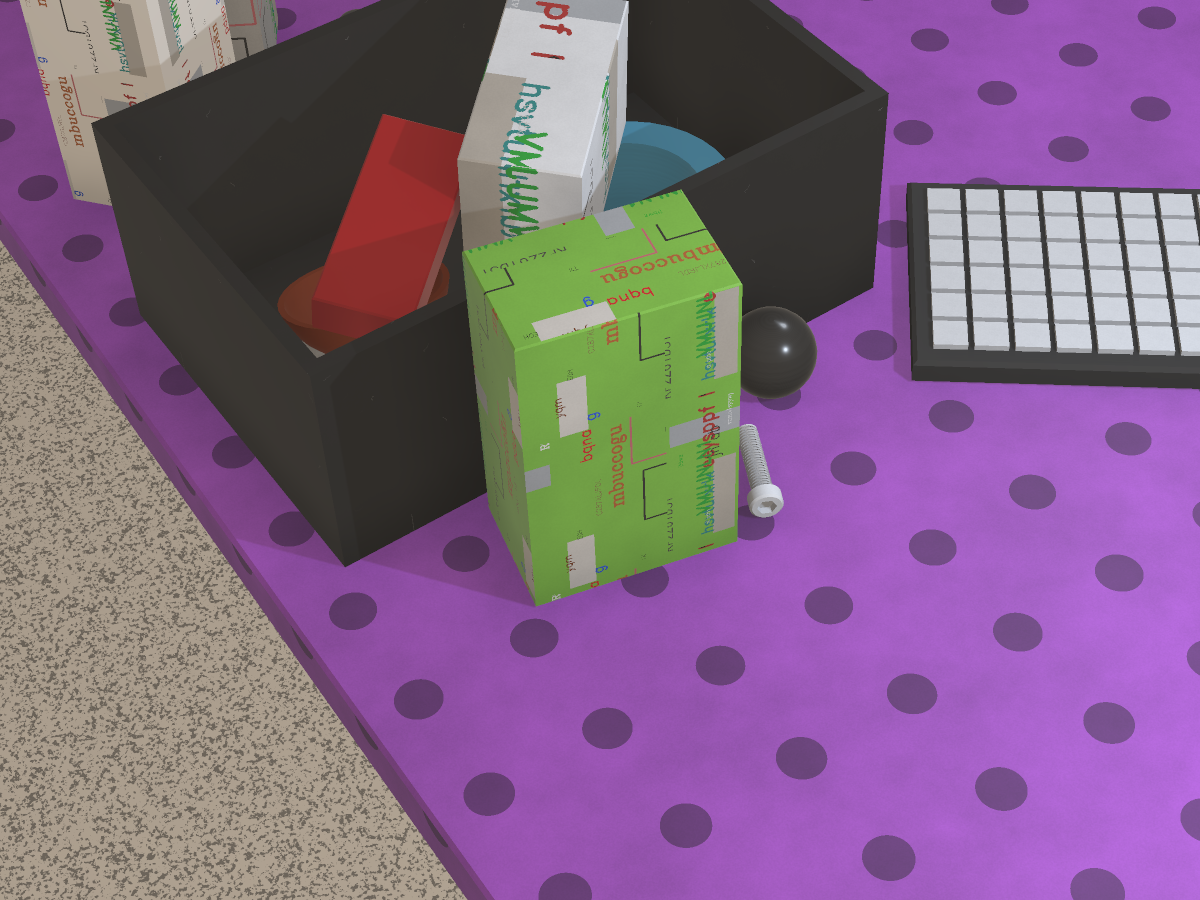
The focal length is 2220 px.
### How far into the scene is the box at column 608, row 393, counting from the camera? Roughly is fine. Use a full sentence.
In camera coordinates, the box at column 608, row 393 has a depth of 88 centimetres.

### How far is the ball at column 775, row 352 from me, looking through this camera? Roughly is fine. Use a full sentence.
Relative to the camera, the ball at column 775, row 352 sits at a depth of 101 centimetres.

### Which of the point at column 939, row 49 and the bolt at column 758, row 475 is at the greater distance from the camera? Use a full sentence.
Of the point at column 939, row 49 and the bolt at column 758, row 475, the one with the larger depth is the point at column 939, row 49.

